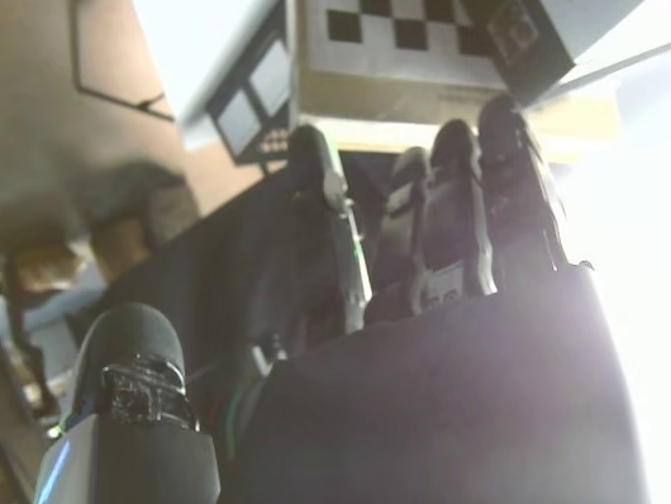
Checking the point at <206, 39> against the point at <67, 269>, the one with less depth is the point at <206, 39>.
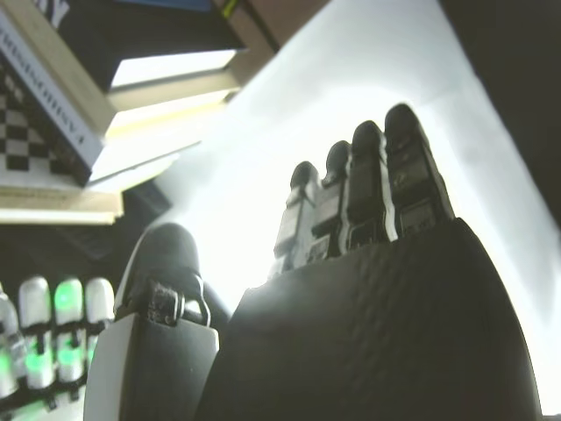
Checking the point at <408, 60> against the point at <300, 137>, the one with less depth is the point at <408, 60>.
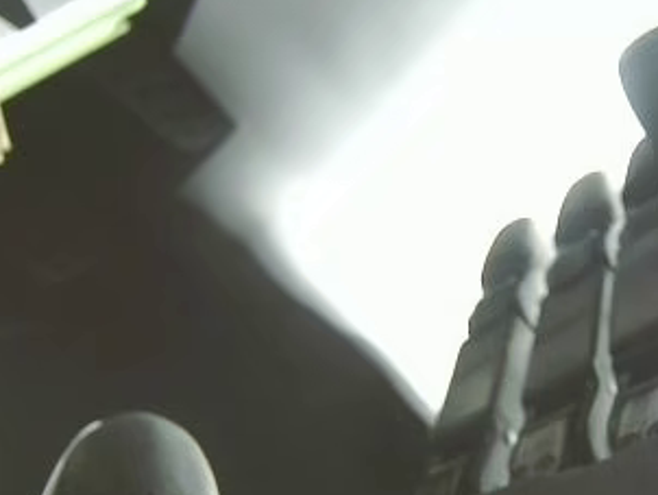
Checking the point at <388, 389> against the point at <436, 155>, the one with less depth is the point at <436, 155>.
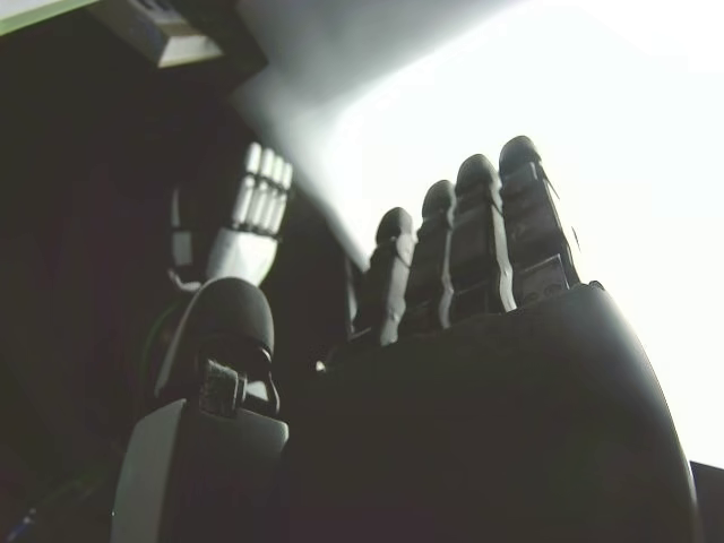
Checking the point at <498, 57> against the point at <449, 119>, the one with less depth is the point at <498, 57>.
